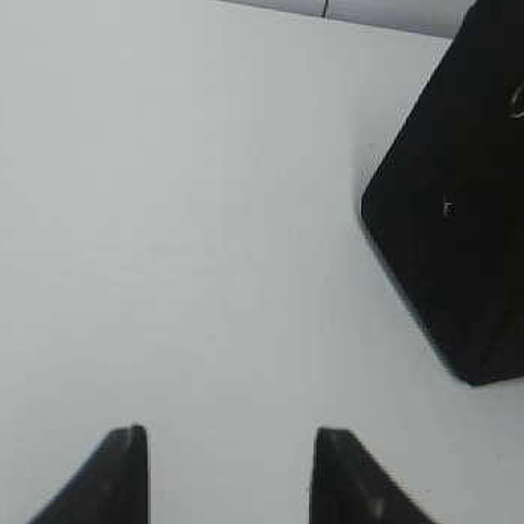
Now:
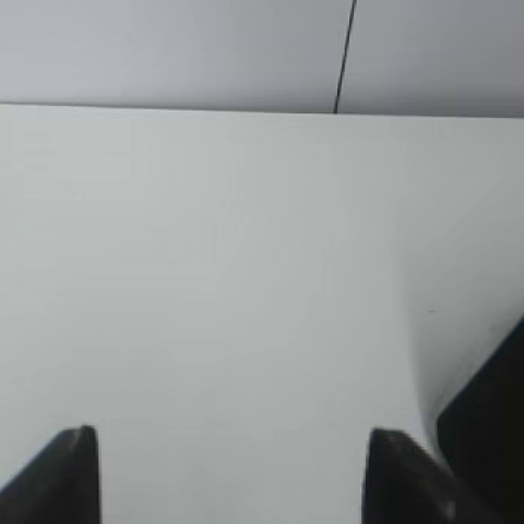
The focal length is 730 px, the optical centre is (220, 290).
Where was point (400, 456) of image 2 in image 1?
on the gripper
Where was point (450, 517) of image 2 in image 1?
on the gripper
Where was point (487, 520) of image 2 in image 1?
on the gripper
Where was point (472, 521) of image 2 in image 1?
on the gripper
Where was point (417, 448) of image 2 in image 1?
on the gripper
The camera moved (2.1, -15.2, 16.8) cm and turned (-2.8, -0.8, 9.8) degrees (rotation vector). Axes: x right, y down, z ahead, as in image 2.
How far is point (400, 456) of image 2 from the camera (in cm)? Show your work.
Same point in image 1: it moves with the camera, so can't triangulate
Depth ~ 10.6 cm
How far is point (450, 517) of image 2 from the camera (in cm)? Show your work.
Same point in image 1: it moves with the camera, so can't triangulate
Depth ~ 8.9 cm
